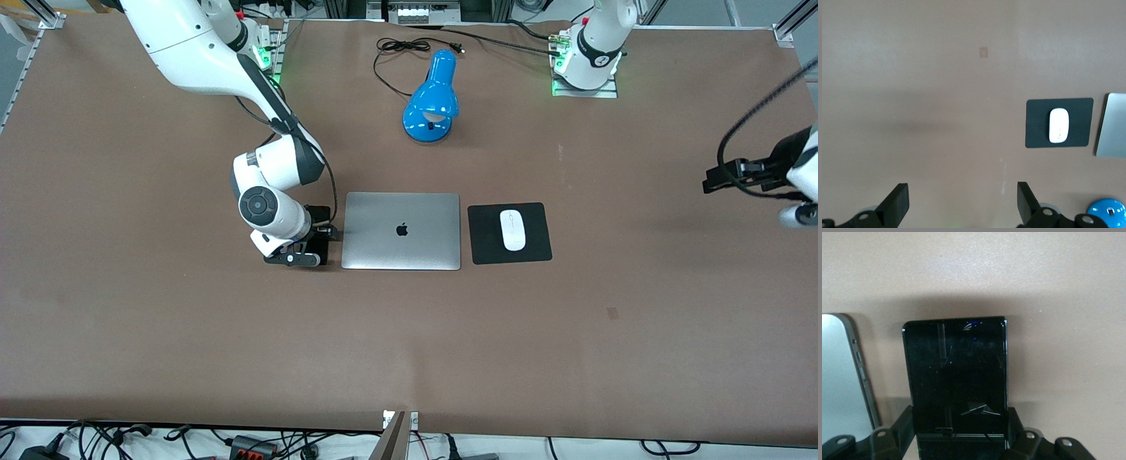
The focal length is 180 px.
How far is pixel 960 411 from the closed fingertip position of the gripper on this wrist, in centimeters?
3.8

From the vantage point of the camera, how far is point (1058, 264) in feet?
0.39

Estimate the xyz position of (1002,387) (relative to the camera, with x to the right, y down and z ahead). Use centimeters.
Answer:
(1.8, 2.7, 12.4)

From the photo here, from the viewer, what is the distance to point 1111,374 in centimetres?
14.0

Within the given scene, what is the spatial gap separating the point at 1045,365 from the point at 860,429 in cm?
16.0

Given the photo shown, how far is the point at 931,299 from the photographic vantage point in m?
0.13

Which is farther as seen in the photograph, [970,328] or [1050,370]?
[1050,370]

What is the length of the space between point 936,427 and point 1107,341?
0.458ft

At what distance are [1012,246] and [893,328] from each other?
10.0 cm

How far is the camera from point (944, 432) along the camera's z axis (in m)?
0.13

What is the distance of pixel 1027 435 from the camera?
10.9 cm

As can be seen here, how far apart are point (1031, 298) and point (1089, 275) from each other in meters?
0.04

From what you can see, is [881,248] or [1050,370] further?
[1050,370]

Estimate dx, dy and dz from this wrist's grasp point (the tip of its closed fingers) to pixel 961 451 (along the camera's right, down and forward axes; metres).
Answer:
(0.001, 0.018, -0.029)

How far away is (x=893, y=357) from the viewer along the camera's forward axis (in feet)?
0.47

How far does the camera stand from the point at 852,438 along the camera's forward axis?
4.20 inches

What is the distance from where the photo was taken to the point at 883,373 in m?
0.15

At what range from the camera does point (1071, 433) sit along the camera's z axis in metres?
0.16

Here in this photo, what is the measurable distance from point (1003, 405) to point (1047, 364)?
4.7cm

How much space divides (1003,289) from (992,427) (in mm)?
97

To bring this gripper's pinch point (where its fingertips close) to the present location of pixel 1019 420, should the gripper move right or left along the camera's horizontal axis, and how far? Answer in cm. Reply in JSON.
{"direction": "right", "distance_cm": 4.2}

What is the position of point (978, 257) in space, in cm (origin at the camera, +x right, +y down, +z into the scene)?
(0.2, -5.9, 12.1)

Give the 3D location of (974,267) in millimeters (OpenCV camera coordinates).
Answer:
(0, -53, 122)

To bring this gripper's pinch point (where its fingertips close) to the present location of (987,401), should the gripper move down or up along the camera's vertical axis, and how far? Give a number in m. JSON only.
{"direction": "up", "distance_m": 0.022}

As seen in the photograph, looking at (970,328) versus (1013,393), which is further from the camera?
(1013,393)
